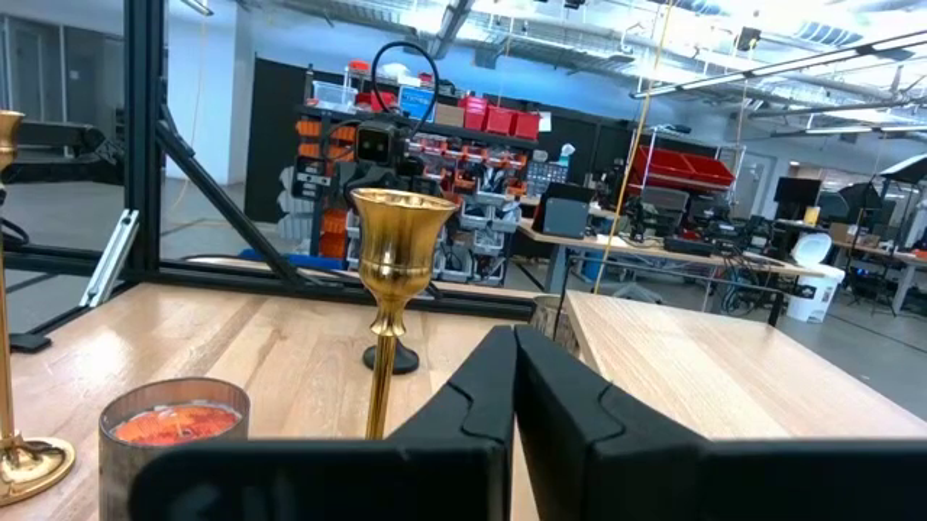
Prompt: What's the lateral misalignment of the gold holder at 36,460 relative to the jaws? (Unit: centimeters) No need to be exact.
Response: Left: 30 centimeters.

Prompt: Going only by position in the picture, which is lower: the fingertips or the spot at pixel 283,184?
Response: The fingertips.

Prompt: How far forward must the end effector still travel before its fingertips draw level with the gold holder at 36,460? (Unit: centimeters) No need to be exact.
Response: About 15 centimeters.

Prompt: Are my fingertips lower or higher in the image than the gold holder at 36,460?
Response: Higher.

